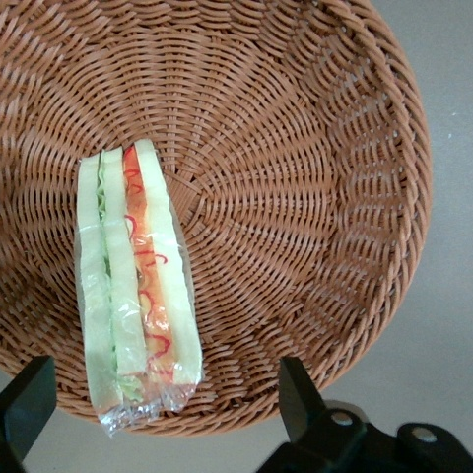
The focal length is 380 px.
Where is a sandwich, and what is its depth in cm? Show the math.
Position in the image: (132, 296)
Edges: (78, 292), (191, 278)
Size in pixels = sqrt((191 - 78)^2 + (292 - 278)^2) = 114 px
Actual size: about 5.4 cm
Distance from the camera = focal length * actual size / size in pixels = 380 * 5.4 / 114 = 18.0 cm
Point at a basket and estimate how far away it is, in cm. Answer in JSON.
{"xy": [324, 197], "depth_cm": 25.1}
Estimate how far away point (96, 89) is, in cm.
24.0
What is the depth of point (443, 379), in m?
0.293
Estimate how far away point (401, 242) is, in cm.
21.3
